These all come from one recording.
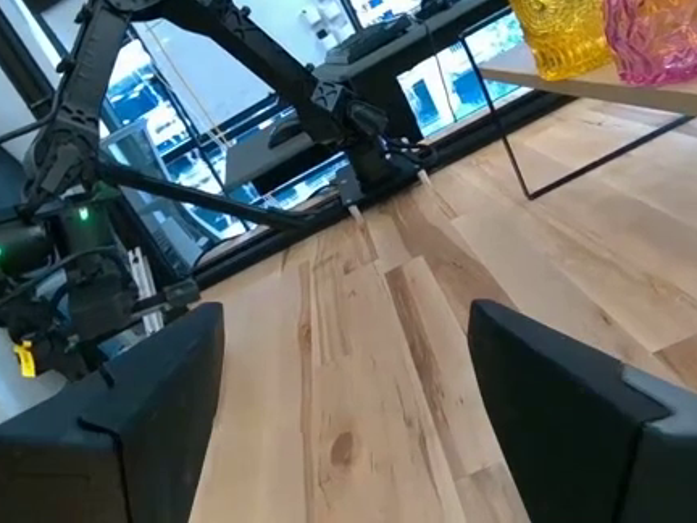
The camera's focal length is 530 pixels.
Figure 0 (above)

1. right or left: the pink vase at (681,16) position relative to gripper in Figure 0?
right
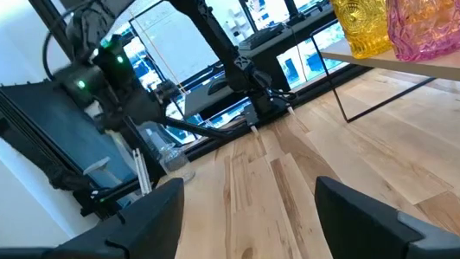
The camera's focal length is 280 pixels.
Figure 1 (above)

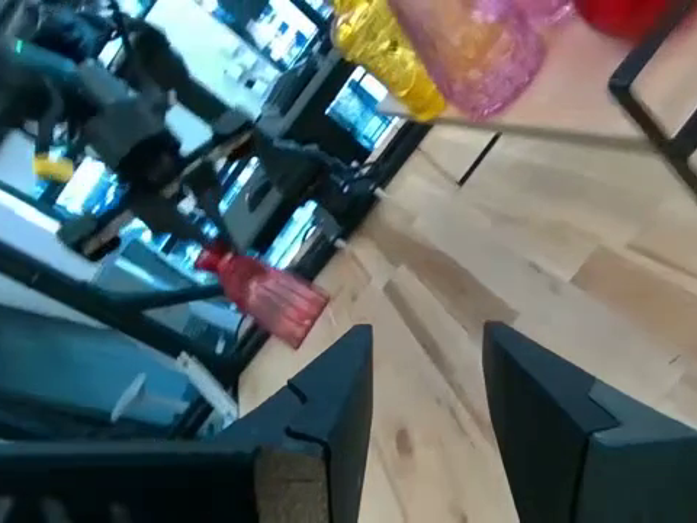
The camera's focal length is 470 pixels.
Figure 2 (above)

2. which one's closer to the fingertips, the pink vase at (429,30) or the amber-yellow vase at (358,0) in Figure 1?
pink vase
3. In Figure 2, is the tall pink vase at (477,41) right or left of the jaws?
right
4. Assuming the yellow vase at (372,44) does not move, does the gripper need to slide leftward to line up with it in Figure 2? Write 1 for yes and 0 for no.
1
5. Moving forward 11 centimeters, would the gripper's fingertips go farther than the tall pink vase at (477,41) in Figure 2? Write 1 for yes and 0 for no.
0
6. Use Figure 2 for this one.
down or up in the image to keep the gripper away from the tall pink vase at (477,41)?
down
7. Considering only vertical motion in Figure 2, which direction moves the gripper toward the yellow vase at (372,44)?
up
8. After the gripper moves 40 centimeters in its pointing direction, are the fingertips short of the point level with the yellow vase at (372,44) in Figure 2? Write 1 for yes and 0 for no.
0
